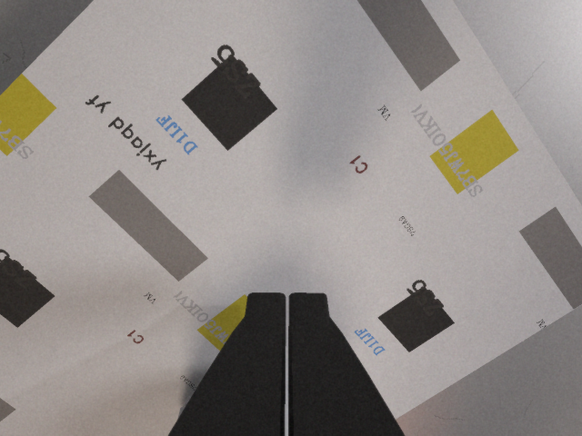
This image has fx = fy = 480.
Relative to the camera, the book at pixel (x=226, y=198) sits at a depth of 13.8 cm.
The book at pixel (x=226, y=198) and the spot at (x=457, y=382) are 12.6 cm apart.
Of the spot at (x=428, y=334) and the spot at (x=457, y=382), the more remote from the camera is the spot at (x=457, y=382).
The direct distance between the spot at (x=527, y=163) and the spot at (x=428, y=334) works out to 6.1 cm.
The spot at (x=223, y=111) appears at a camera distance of 12.8 cm.
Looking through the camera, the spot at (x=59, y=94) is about 12.6 cm away.
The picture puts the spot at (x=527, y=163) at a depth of 13.6 cm.
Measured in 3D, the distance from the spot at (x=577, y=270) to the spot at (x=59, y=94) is 15.8 cm.
